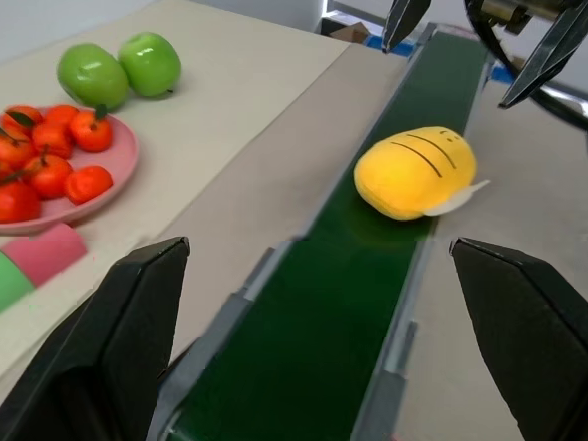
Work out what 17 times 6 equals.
It equals 102.
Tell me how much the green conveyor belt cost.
Can't tell from the photo.
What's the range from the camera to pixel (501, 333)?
Depth: 8.1 cm.
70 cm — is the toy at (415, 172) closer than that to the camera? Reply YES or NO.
YES.
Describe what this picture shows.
Between a gripper's open black jaws, a yellow plush toy with dark stripes sits on a green conveyor belt, beside a table with two green apples and a pink plate of small red-orange fruit, with part of another gripper at the upper right.
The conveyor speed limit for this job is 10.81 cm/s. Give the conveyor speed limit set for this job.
The conveyor speed limit is 10.81 cm/s.
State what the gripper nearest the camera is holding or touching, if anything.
The gripper's jaws are open and it isn't holding anything.
